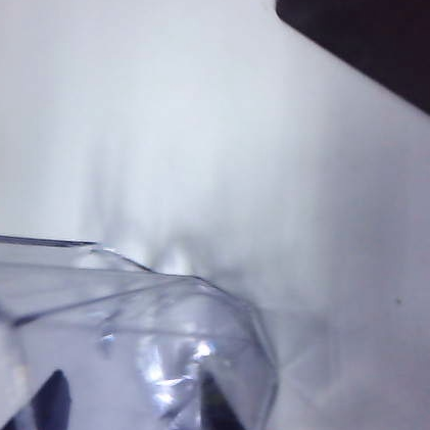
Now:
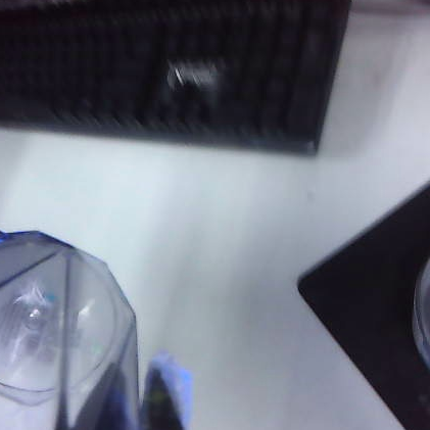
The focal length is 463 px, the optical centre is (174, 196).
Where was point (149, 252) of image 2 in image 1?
[62, 64]
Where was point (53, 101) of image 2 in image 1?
out of view
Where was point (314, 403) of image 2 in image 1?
[332, 194]
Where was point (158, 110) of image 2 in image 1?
out of view
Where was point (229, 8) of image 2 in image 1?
out of view
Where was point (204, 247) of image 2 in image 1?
[127, 20]
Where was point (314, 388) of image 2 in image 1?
[328, 168]
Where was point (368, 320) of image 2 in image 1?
[410, 5]
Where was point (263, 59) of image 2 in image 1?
out of view
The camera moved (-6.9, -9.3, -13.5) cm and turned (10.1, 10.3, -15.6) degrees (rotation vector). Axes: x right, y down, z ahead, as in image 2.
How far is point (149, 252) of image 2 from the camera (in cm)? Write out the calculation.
Match in image 1: (62, 64)
Lens distortion: small
Corrected for the turn = (62, 64) rotated by (-10.1, -10.3, 15.6) degrees = (7, 107)
Disparity in y = 107 - 252 = -145 px
Pixels from centre = 107 - 196 = -89 px
Depth = (focal length · move down - pixels from centre · move ahead) / disparity = (463 · (-9.3) - (-89) · (-13.5)) / (-145) = (-4305.9 - 1201.5) / (-145) = -5507.4 / (-145) = 38.0 cm
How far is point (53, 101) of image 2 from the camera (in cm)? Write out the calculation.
Match in image 1: out of view, so can't triangulate
Depth ≈ 44.3 cm
